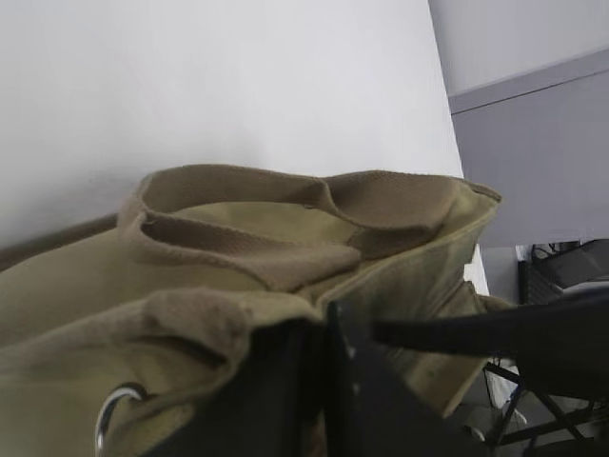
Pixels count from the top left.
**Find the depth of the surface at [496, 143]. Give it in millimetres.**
about 968mm

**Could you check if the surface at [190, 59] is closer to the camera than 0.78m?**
yes

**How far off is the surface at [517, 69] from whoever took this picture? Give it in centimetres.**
about 72.7cm

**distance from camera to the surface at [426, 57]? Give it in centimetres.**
about 71.8cm

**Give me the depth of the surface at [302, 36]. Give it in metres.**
about 0.494m

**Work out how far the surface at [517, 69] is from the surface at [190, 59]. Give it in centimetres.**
about 55.3cm

